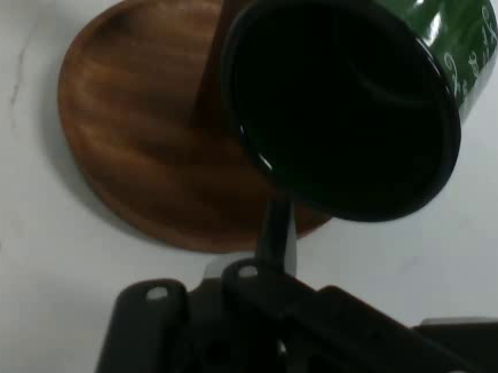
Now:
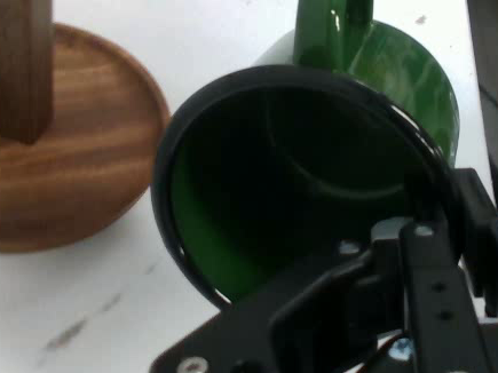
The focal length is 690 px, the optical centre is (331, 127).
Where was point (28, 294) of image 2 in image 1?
hidden
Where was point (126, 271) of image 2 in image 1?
hidden
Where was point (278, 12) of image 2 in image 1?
hidden
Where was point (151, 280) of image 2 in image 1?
hidden
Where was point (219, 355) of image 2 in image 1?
on the gripper
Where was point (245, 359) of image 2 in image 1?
on the gripper
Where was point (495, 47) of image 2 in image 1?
out of view
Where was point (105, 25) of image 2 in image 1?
hidden
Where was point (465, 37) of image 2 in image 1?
out of view
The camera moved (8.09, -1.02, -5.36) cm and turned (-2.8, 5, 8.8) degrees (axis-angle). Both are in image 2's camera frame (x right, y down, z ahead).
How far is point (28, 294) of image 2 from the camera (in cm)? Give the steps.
In image 1: hidden, so can't triangulate
Depth by eye ≈ 32.0 cm
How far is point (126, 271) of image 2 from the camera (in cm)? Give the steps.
In image 1: hidden, so can't triangulate
Depth by eye ≈ 34.2 cm
